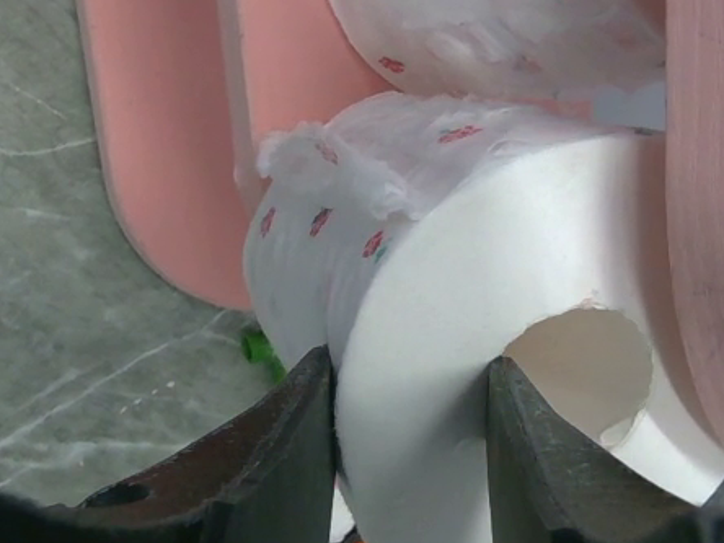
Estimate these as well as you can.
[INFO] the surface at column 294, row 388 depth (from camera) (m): 0.117
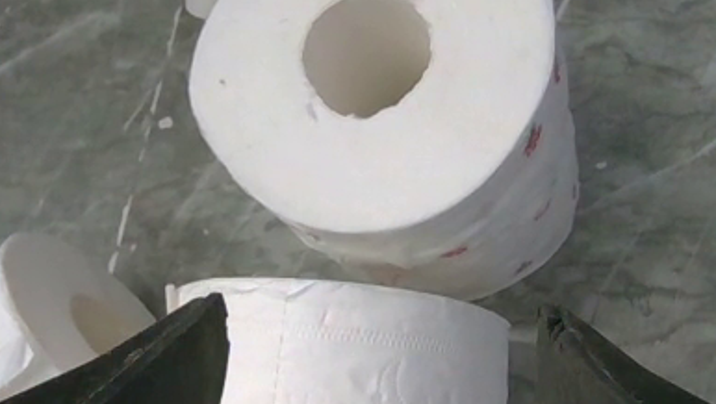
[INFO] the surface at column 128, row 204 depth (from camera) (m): 0.383
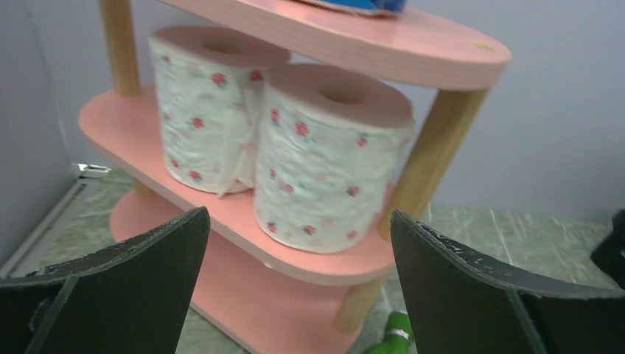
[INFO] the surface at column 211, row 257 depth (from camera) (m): 0.429
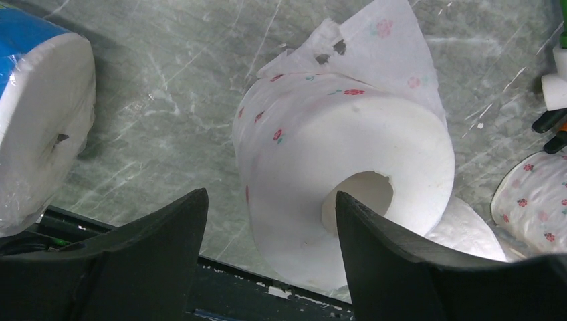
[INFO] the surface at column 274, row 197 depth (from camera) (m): 0.130
